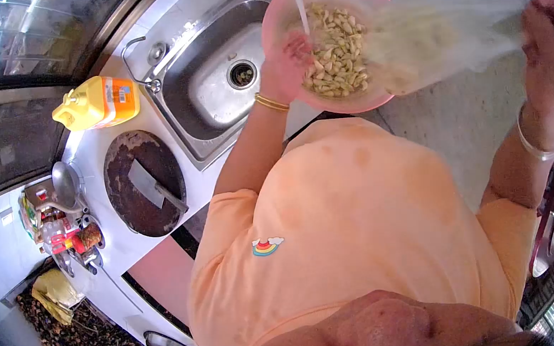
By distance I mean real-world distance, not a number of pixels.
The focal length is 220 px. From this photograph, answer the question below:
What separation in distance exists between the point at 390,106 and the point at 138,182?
1.492m

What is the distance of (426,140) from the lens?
125.3cm

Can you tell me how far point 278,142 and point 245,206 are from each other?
0.424 ft

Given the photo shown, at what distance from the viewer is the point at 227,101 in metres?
0.745

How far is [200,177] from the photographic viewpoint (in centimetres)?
63.7

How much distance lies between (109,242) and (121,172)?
57.7 centimetres

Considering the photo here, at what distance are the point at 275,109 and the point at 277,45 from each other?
130 mm

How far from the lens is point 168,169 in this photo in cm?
61.1

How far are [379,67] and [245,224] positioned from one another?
0.255 metres

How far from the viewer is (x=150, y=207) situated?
66.0cm

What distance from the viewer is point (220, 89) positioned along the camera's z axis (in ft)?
2.394

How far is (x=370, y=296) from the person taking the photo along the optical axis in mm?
85

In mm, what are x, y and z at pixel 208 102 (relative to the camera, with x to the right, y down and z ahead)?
(-252, -257, 742)

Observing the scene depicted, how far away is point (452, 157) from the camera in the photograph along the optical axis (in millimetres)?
1117

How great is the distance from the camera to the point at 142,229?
0.707 metres

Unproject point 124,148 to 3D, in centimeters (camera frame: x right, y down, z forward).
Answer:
(-52.6, -7.6, 61.4)

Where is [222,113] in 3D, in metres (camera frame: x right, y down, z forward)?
(-0.200, -0.215, 0.756)

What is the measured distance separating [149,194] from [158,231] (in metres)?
0.157
